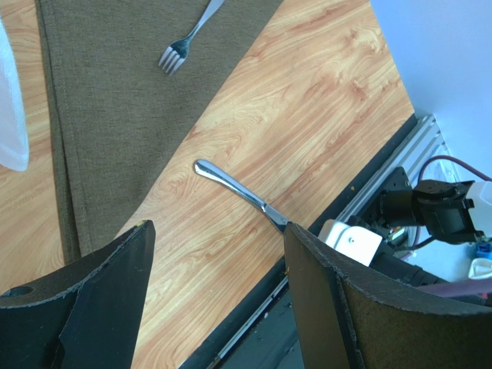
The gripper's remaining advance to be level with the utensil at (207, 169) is 19.1 cm.
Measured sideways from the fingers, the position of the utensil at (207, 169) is 1.6 cm left.
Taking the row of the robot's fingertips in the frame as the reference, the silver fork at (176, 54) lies above it.
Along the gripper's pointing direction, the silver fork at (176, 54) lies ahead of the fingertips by 28.5 cm.
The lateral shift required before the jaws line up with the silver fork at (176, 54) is 5.4 cm left.
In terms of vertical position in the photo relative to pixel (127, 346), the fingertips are further up.
